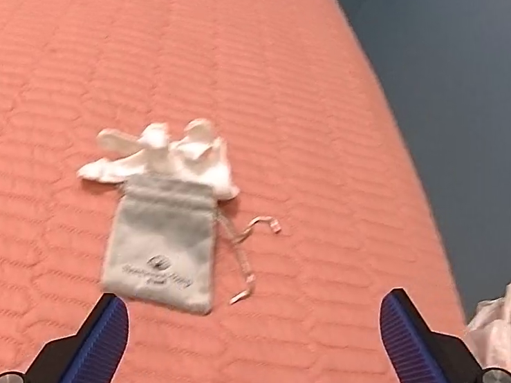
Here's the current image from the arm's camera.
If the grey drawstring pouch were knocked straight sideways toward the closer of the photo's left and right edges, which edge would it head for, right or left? Left
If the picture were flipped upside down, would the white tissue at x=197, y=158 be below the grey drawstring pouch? Yes
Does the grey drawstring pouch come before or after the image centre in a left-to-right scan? Before
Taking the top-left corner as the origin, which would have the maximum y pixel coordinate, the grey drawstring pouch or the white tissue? The grey drawstring pouch
